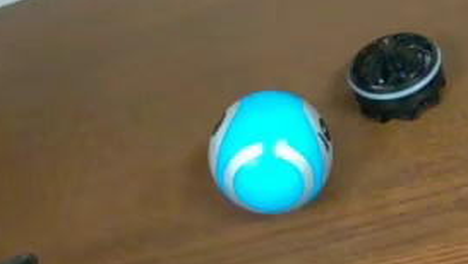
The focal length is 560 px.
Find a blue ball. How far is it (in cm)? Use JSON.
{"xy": [270, 153], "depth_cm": 25.0}
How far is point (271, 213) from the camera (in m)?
0.27
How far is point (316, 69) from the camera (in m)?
0.36
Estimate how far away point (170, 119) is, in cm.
37.7
